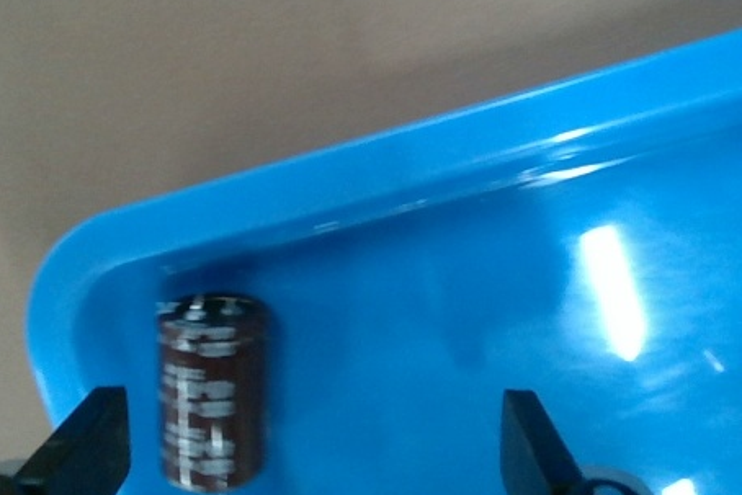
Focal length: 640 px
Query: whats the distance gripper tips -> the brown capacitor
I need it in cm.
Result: around 3 centimeters
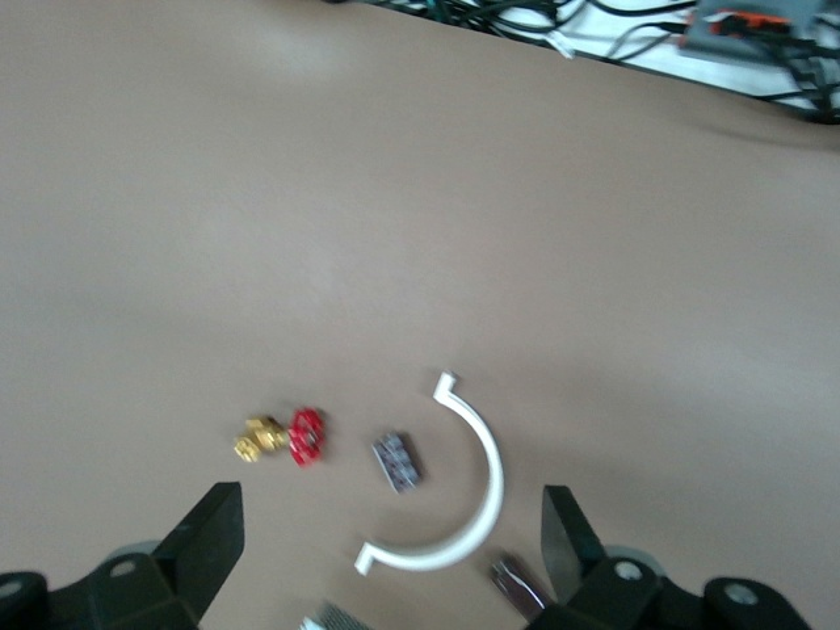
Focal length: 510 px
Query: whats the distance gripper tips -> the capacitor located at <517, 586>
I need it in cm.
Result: around 35 centimeters
